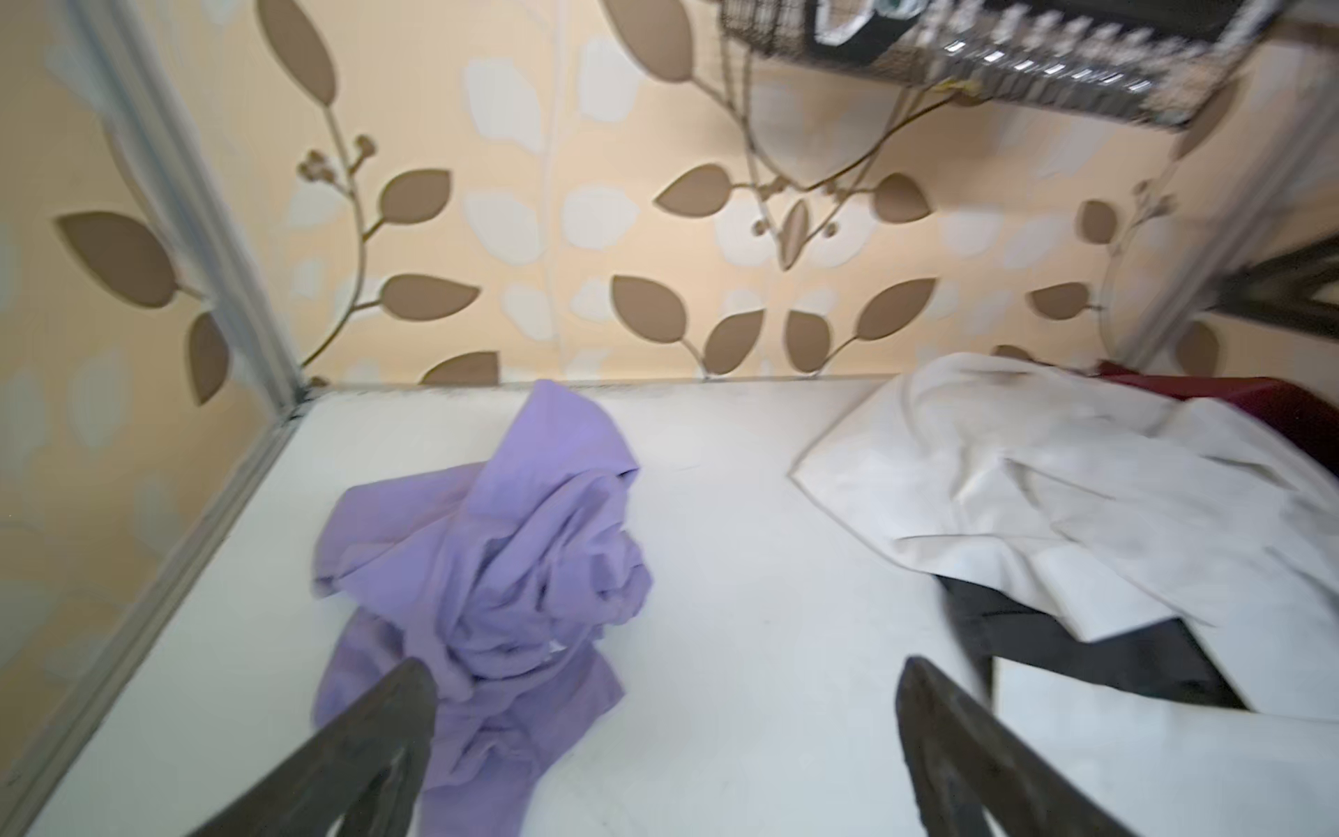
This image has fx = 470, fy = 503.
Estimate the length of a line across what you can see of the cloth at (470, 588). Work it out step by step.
Physical span ≈ 26.8 cm
Opposite edges: (345, 494), (617, 700)
Span in the image = √((617 - 345)² + (700 - 494)²) = 341 px
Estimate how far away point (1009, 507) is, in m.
0.412
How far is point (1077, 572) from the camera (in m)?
0.350
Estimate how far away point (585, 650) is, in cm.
33.6
